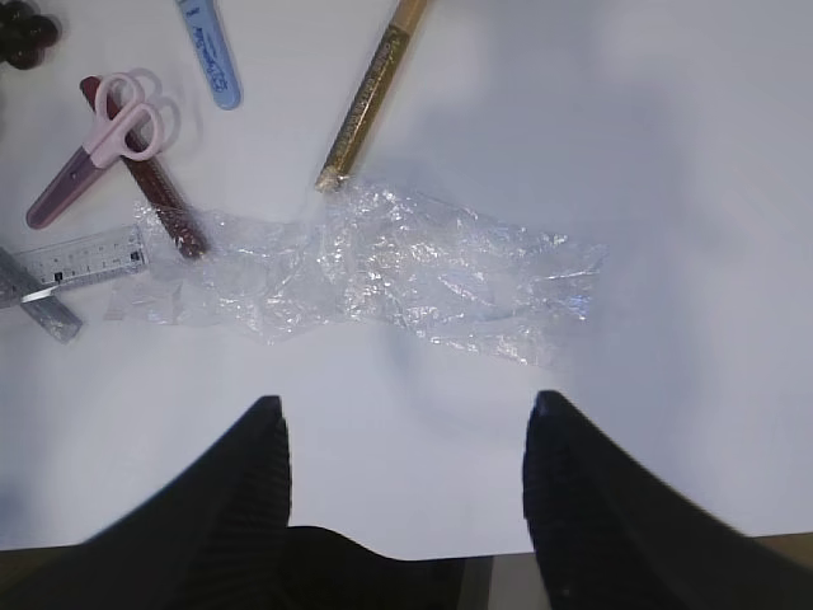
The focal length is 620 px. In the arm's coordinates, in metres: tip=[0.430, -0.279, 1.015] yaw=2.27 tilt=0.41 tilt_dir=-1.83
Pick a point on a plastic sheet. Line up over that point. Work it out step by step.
Plastic sheet: at (382, 267)
Where the gripper would land: (495, 288)
Error right in the picture ≈ -0.065 m
Error up in the picture ≈ 0.010 m
Picture right, in the arm's axes = (cos(yaw), sin(yaw)) = (cos(2.27), sin(2.27)) = (-0.644, 0.765)
Picture up, in the arm's axes = (-sin(yaw), cos(yaw)) = (-0.765, -0.644)
Move = error right × picture right + error up × picture up = -0.065 × (-0.644, 0.765) + 0.010 × (-0.765, -0.644) = (0.034, -0.056) m
Target = tip + move = (0.430, -0.279) + (0.034, -0.056) = (0.464, -0.335) m
Length of the move = √(0.034² + (-0.056)²) = 0.066 m
Lined up already (within 0.02 m)? 0.066 ≥ 0.02, so no
